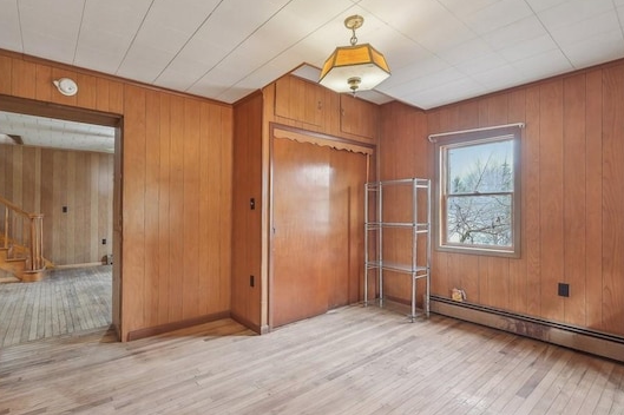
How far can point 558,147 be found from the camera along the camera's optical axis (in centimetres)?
313

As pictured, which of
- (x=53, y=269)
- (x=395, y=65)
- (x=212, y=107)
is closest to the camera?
(x=395, y=65)

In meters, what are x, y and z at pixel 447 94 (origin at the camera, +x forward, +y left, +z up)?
(3.55, -1.43, 1.20)

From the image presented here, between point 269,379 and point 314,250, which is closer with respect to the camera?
point 269,379

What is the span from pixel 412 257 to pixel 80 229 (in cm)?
682

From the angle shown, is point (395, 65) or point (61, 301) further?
point (61, 301)

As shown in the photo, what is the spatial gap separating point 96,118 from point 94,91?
28 cm

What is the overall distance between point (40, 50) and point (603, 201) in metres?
4.68

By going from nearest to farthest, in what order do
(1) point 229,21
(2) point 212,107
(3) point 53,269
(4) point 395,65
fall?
(1) point 229,21 → (4) point 395,65 → (2) point 212,107 → (3) point 53,269

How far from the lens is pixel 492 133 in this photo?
3.51m

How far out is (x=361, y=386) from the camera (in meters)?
2.22

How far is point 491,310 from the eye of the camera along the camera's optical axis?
3455mm

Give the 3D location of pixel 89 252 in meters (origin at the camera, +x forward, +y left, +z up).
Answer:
(6.66, 4.97, -1.01)

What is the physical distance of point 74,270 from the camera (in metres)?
6.05

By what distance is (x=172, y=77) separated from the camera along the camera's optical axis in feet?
9.26

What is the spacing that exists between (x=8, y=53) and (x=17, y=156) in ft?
16.7

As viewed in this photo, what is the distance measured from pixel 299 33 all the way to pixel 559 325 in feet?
11.0

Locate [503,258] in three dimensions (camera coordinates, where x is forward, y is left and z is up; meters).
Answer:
(3.43, -1.95, -0.54)

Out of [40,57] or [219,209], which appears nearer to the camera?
[40,57]

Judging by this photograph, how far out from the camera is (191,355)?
2.58m

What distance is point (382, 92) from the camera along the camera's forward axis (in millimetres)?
3449

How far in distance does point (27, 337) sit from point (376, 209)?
4.10m

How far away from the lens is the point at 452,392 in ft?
7.21
